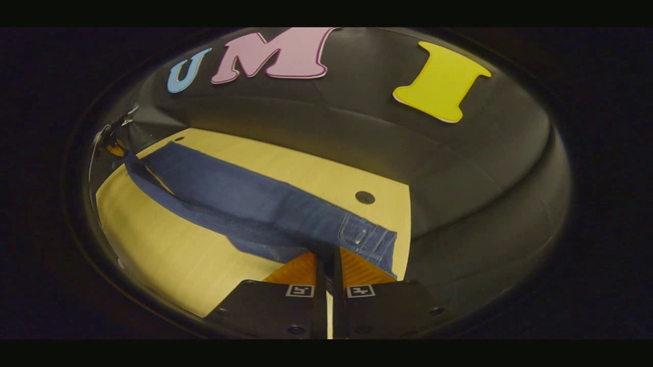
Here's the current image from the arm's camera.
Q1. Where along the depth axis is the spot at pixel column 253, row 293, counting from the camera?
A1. Maybe 61 millimetres.

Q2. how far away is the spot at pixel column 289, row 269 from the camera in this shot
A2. That's 105 millimetres.

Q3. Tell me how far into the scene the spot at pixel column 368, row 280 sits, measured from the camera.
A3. That's 89 millimetres.

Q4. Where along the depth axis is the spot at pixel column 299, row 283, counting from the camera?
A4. The spot at pixel column 299, row 283 sits about 86 millimetres away.

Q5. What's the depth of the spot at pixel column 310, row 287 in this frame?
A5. Somewhere near 77 millimetres.

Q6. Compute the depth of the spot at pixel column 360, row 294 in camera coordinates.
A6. The spot at pixel column 360, row 294 sits about 67 millimetres away.

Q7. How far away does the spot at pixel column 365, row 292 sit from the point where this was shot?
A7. About 69 millimetres.

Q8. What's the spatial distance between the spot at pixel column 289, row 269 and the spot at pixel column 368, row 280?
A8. About 61 millimetres.

